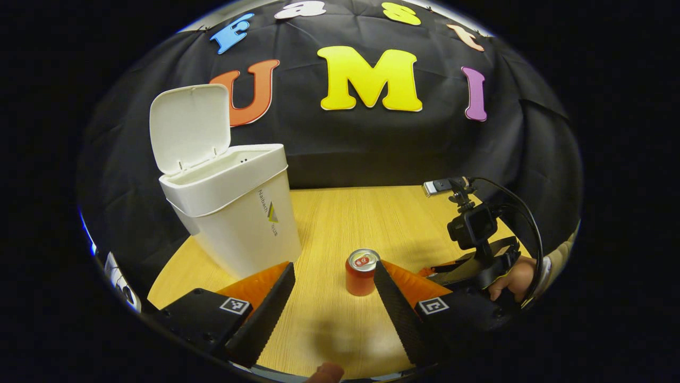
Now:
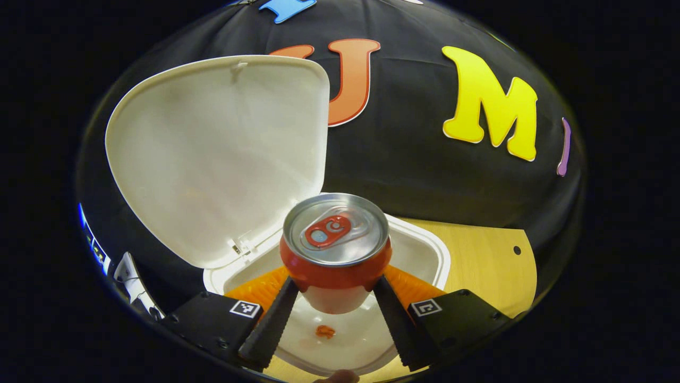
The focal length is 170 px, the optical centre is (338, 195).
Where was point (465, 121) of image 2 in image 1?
[337, 96]
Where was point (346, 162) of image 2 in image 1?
hidden
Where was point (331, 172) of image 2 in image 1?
hidden
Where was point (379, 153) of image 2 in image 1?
[283, 134]
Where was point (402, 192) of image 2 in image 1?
[308, 160]
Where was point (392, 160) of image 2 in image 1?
[292, 137]
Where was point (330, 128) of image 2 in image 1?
[249, 124]
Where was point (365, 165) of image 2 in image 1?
hidden
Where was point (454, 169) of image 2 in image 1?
[341, 132]
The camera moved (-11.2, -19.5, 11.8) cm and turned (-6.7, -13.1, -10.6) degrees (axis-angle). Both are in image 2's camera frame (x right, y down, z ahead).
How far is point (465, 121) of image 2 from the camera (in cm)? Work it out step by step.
Match in image 1: (337, 96)
Lens distortion: too large to triangulate
Depth ≈ 25.9 cm
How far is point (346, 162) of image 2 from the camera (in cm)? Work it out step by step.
Match in image 1: hidden, so can't triangulate
Depth ≈ 40.8 cm
